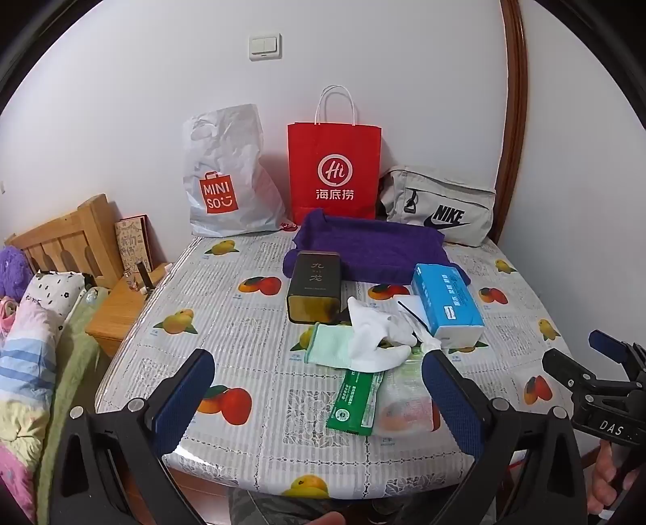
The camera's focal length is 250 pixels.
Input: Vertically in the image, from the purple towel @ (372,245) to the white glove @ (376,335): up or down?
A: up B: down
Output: B: down
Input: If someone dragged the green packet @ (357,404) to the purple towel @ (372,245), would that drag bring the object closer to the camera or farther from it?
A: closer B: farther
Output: B: farther
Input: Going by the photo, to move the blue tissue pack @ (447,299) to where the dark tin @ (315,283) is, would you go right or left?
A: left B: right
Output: A: left
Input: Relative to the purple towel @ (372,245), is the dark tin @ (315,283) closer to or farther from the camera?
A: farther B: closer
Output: B: closer
